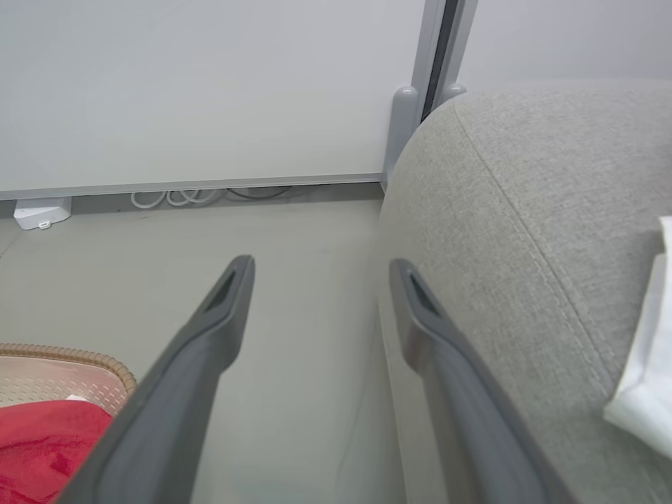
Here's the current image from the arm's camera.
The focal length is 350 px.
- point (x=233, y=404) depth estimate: 43 centimeters.
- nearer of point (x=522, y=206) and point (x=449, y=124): Point (x=522, y=206).
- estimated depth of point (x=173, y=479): 6 centimeters.
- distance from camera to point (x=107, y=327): 49 centimeters.
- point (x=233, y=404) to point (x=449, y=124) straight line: 40 centimeters.
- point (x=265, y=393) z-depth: 44 centimeters.
